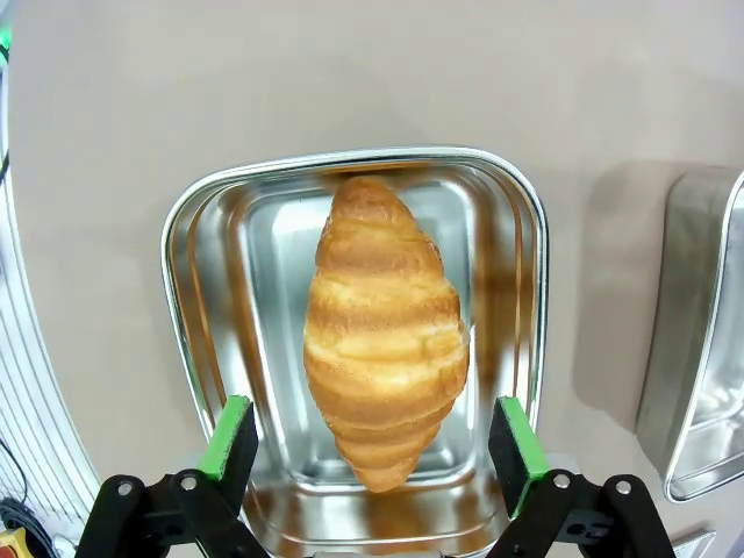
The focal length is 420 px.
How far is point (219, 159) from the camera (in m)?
0.174
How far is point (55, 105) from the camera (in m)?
0.162
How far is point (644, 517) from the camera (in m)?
0.071
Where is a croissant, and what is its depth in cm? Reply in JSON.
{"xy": [385, 337], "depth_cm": 14.8}
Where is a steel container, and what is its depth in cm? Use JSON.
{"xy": [192, 302], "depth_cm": 14.5}
